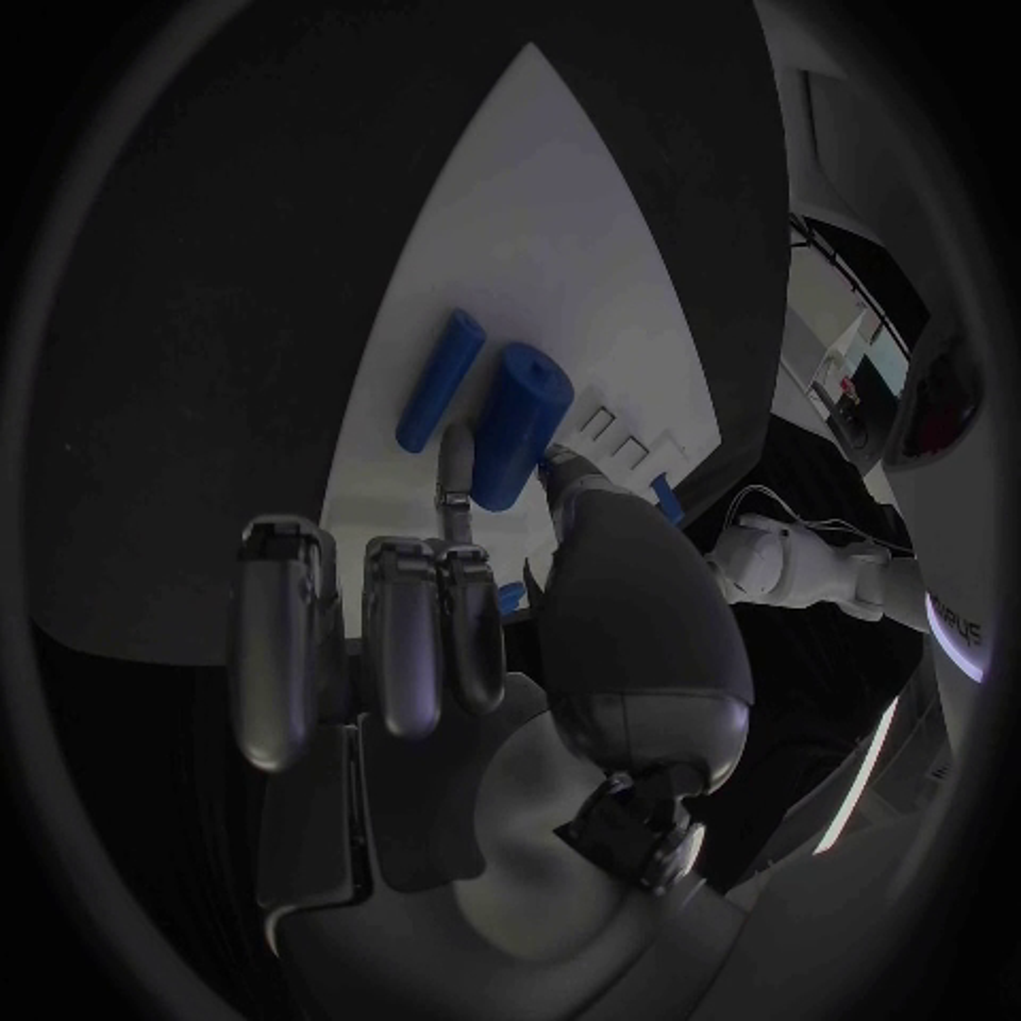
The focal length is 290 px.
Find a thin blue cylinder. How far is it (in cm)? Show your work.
Pixel: (443, 379)
Opposite edges: (406, 450), (472, 319)
Span in pixels = √((472 - 406)² + (450 - 319)²) = 147 px
True span ≈ 4.7 cm
Depth = focal length × true span / span in pixels = 290 × 4.7 / 147 = 9.3 cm
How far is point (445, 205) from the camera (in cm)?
6.5
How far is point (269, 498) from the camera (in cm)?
11.9
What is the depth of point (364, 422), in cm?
10.9
